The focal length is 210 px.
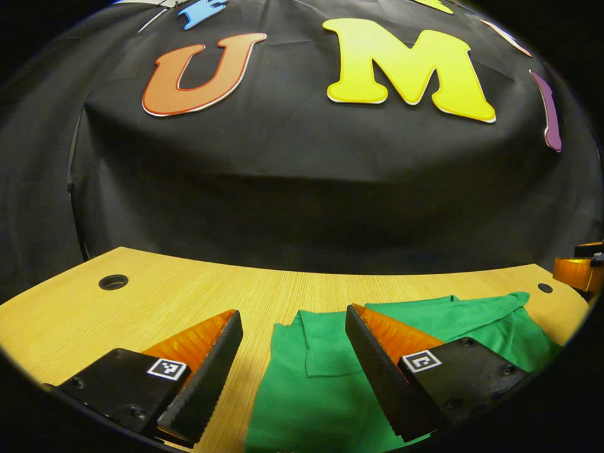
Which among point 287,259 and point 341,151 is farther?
point 287,259

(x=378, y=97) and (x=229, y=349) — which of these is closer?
(x=229, y=349)

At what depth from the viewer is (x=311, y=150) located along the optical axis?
0.249 metres

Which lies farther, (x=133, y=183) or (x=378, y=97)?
(x=133, y=183)

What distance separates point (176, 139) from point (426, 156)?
0.398 metres

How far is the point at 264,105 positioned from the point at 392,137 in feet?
0.618

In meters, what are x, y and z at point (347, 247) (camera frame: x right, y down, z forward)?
(0.068, 0.036, 0.294)

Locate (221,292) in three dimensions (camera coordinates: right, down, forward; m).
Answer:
(-0.105, 0.097, 0.235)

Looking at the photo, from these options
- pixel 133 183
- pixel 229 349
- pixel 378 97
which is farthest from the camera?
pixel 133 183

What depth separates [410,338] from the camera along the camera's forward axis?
0.278 ft

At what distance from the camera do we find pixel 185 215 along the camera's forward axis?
1.007 ft

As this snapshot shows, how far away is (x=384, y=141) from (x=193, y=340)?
0.304 m

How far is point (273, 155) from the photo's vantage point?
0.841 feet

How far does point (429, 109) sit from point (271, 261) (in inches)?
14.65

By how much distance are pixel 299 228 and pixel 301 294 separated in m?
0.107

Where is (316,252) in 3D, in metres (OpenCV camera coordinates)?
(0.021, 0.045, 0.300)

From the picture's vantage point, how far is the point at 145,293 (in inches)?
7.96

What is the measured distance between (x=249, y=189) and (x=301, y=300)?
189 mm

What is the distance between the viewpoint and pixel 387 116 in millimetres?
225

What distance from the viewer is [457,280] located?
0.854ft

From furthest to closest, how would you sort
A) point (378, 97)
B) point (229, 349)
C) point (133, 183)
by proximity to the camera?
point (133, 183) → point (378, 97) → point (229, 349)

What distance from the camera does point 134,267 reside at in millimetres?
255

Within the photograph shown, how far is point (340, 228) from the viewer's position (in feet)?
0.945
